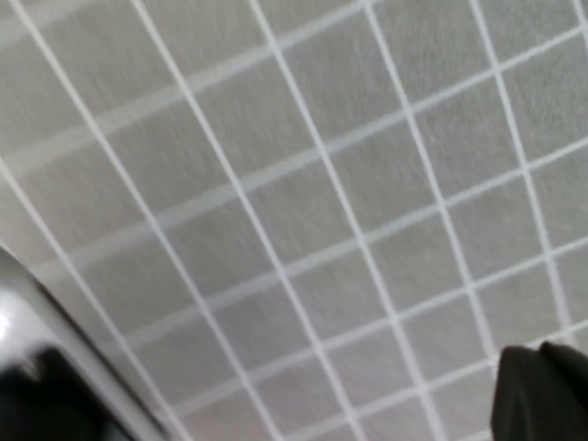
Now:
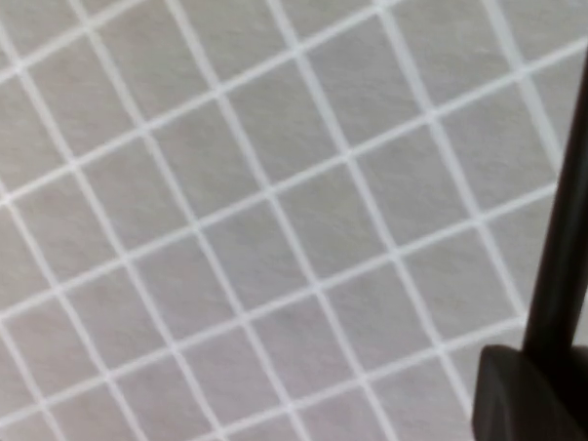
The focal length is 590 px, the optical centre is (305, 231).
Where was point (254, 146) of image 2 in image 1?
out of view
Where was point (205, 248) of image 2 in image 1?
out of view
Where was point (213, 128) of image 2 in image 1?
out of view
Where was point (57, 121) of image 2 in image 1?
out of view
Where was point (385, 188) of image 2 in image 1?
out of view
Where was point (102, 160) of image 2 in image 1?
out of view
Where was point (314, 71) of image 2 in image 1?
out of view
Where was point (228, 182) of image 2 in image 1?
out of view
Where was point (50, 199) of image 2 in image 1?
out of view
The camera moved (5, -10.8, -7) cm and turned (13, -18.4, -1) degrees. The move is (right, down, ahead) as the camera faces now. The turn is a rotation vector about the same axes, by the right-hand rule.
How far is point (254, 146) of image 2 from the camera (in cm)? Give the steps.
Same point in image 1: out of view, so can't triangulate
Estimated depth ≈ 30.9 cm
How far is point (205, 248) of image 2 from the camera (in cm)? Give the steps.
Same point in image 1: out of view, so can't triangulate
Estimated depth ≈ 33.0 cm
